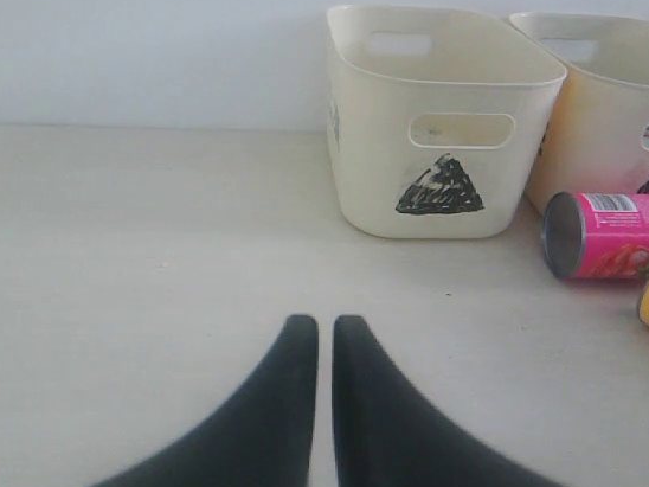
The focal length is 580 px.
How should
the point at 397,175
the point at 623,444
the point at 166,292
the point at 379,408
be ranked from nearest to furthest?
the point at 379,408 → the point at 623,444 → the point at 166,292 → the point at 397,175

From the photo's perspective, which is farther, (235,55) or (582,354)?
(235,55)

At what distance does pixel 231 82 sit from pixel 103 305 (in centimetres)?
32.1

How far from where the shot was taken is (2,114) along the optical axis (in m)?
0.643

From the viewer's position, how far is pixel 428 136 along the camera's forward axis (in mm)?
578

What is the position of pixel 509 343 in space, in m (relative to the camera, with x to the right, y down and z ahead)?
(0.127, 0.068, 0.401)

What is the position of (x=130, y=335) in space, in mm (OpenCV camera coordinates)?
(-127, 60, 388)

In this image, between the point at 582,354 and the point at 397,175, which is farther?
the point at 397,175

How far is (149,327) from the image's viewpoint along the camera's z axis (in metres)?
0.395

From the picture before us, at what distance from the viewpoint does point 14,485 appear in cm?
29.7

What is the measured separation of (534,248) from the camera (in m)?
0.501

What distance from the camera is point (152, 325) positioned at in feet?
1.304

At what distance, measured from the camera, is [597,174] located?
0.485m

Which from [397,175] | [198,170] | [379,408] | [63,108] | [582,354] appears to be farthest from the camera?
[63,108]

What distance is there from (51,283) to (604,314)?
1.324 feet

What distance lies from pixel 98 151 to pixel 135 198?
0.369 feet

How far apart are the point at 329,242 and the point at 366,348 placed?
0.394 m

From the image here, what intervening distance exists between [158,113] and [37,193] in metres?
0.173

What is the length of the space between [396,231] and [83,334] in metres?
0.253

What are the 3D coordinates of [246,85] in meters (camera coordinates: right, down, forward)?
(-0.086, -0.175, 0.644)

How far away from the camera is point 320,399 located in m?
0.111

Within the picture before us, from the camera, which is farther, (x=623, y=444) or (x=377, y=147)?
(x=377, y=147)

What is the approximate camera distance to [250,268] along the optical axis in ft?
1.497
